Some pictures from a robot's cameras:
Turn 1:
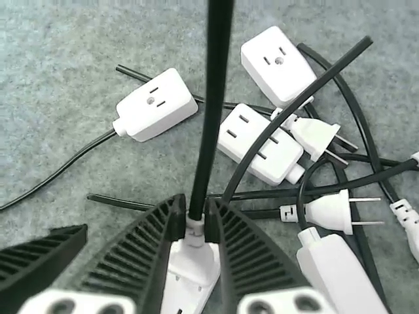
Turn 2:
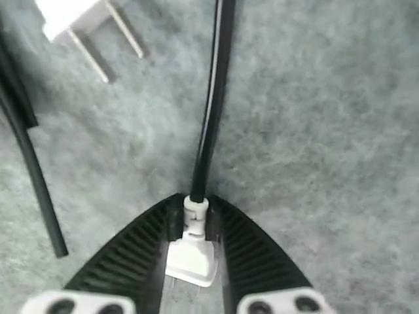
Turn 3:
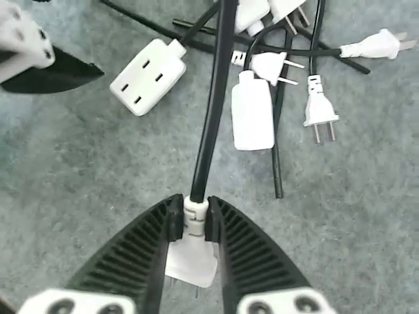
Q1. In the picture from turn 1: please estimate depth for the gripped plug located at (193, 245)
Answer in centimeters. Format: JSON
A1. {"result_cm": 13.5}

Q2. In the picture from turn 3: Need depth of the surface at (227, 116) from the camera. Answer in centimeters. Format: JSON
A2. {"result_cm": 23.9}

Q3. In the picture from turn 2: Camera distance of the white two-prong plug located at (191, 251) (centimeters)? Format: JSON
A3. {"result_cm": 12.9}

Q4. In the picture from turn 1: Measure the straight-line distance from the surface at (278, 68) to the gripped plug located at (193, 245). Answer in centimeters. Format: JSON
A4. {"result_cm": 12.6}

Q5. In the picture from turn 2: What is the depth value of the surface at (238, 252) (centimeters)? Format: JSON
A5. {"result_cm": 9.6}

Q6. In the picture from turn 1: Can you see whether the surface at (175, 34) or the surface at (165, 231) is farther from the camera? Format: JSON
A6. {"result": "surface at (175, 34)"}

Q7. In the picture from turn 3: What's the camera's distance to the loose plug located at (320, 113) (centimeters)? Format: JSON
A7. {"result_cm": 23.1}

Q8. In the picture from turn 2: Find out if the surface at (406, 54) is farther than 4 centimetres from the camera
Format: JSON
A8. {"result": true}

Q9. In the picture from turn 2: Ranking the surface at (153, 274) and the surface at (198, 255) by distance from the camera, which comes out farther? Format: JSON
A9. {"result": "surface at (198, 255)"}

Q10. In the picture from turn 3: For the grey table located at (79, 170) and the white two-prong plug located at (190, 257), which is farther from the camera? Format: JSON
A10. {"result": "grey table"}

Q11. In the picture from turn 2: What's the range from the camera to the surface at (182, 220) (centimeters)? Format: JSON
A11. {"result_cm": 11.9}

